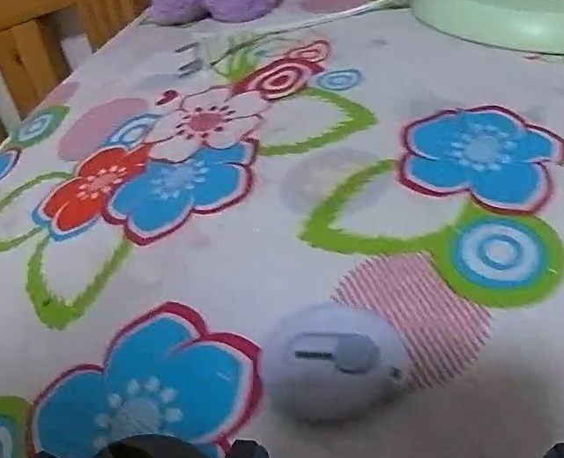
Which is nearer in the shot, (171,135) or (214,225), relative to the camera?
(214,225)

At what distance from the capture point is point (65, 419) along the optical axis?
16.9 centimetres

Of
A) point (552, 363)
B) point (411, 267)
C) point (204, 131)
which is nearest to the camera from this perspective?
point (552, 363)

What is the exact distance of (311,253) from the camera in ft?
0.66

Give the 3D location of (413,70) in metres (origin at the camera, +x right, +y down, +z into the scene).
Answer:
(0.071, -0.092, 0.297)

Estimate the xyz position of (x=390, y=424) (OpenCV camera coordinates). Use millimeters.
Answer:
(30, 55, 144)

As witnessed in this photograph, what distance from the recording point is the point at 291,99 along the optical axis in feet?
0.97

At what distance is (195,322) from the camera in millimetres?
188

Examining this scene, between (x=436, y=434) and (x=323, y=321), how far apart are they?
0.05 metres

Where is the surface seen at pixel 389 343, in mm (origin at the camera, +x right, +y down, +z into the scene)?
(31, 33, 153)

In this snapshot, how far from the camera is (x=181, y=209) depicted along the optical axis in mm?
239

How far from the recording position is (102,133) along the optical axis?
0.32 meters

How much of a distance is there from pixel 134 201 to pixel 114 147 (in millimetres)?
64

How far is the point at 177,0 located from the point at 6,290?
0.937 feet

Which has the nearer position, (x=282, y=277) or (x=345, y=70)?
(x=282, y=277)

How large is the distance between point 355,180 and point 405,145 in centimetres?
3.3

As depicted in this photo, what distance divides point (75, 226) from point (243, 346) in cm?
12.1

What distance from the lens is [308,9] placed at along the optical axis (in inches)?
16.01

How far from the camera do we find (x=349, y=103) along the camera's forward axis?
0.28m

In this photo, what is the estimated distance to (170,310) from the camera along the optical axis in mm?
196

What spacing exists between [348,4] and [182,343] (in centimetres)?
31.6

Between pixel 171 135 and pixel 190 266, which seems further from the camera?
pixel 171 135

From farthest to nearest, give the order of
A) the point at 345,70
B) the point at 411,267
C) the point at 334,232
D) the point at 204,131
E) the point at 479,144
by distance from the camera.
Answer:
the point at 345,70 > the point at 204,131 > the point at 479,144 > the point at 334,232 > the point at 411,267
